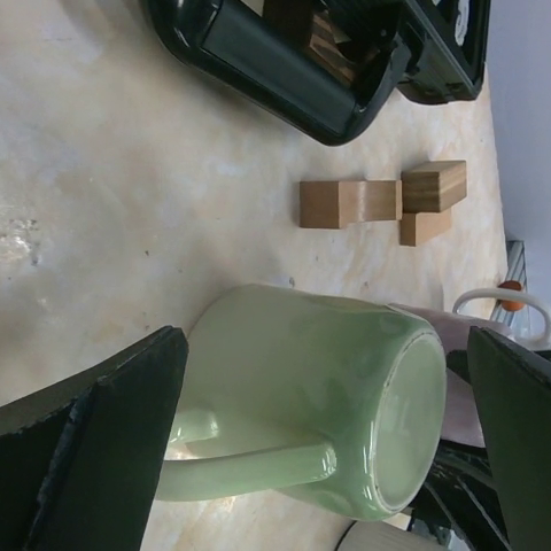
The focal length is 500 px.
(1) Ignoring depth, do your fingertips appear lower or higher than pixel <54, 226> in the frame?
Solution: lower
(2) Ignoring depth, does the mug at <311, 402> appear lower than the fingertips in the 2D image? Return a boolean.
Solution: true
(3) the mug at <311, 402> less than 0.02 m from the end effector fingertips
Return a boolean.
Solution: false
